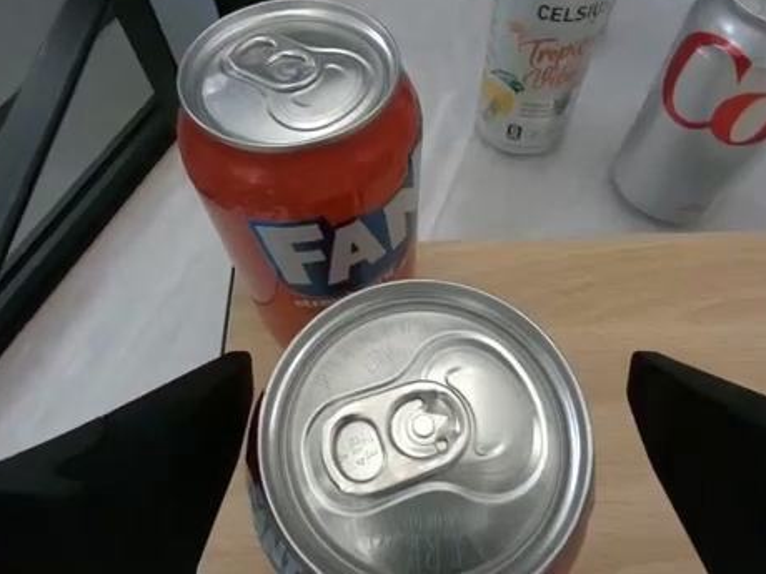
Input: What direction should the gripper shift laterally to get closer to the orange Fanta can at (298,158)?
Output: left
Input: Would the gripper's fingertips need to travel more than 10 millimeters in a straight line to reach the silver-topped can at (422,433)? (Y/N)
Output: Y
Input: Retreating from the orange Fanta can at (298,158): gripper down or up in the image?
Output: down
